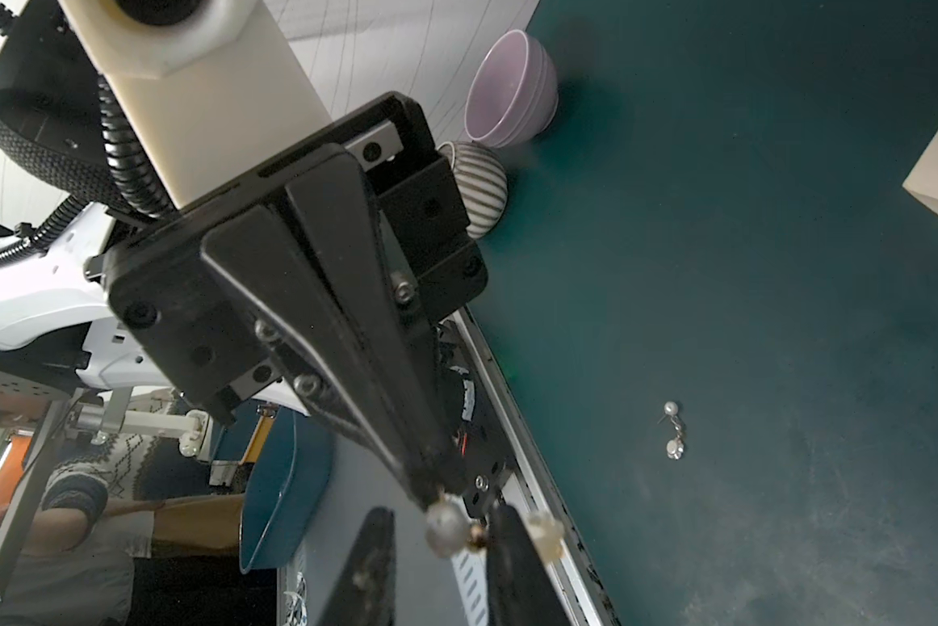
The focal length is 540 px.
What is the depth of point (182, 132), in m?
0.134
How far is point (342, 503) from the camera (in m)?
0.698
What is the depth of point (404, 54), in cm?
65.8
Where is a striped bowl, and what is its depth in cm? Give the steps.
Pixel: (478, 185)
Opposite edges: (465, 141), (495, 226)
Span in the image = sqrt((495 - 465)^2 + (226 - 141)^2) = 90 px
True span: about 8.7 cm
Depth = focal length * true span / span in the image = 540 * 8.7 / 90 = 52.2 cm
